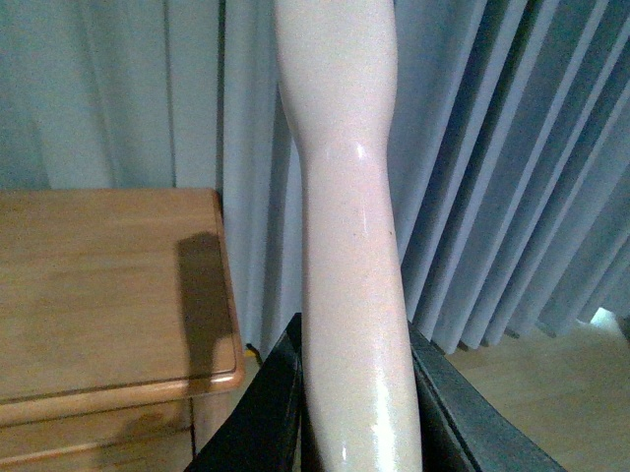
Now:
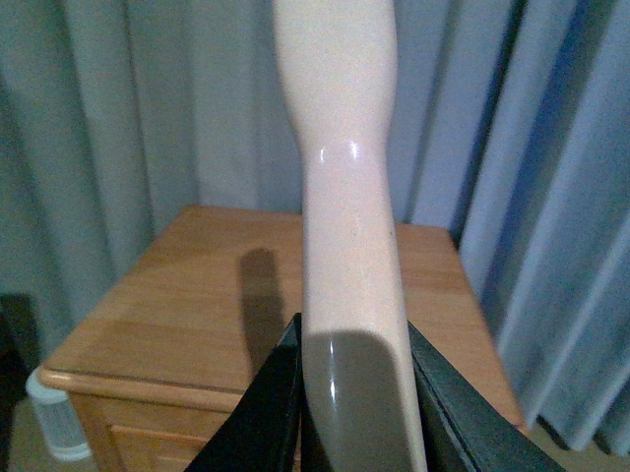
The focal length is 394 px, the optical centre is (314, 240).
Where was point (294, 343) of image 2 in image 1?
on the gripper
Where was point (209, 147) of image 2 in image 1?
[193, 119]
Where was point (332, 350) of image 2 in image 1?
moved
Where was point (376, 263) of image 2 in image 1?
moved
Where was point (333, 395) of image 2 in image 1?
moved
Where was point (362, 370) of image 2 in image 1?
moved
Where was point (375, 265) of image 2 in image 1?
moved
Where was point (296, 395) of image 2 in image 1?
on the gripper
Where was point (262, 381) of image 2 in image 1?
on the gripper
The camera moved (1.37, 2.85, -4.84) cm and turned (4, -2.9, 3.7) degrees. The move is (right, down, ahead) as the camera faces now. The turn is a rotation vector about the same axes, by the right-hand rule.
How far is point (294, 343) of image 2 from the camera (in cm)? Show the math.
In image 1: it moves with the camera, so can't triangulate
Estimated depth ≈ 8.6 cm
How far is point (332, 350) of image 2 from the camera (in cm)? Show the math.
In image 1: it moved, so can't triangulate
Estimated depth ≈ 7.7 cm
